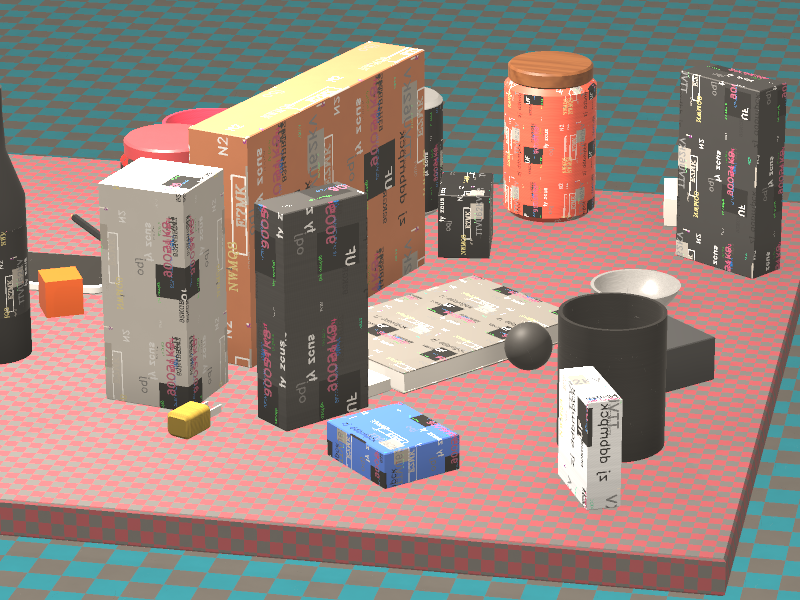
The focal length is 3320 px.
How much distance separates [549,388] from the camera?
106.33 inches

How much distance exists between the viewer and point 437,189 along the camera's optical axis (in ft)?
10.180

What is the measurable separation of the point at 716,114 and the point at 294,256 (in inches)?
20.41

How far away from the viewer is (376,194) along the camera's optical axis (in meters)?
2.879

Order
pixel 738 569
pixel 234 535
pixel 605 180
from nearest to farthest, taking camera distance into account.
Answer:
pixel 234 535 → pixel 738 569 → pixel 605 180

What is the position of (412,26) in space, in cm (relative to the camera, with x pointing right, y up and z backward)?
(2.4, 53.4, -648.9)

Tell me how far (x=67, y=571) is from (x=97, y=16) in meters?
2.581

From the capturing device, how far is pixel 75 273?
9.401 feet

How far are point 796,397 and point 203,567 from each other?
97.9 cm

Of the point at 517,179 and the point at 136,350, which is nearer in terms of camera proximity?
the point at 136,350

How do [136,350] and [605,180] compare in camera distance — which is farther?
[605,180]

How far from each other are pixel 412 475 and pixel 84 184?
2.566 feet

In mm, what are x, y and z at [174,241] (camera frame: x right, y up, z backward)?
(-177, 46, -2607)

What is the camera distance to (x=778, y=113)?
2906 mm

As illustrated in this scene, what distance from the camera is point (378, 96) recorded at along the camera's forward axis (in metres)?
2.853

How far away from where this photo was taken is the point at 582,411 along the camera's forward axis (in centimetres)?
245.8

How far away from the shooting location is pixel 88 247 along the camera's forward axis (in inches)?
119.13
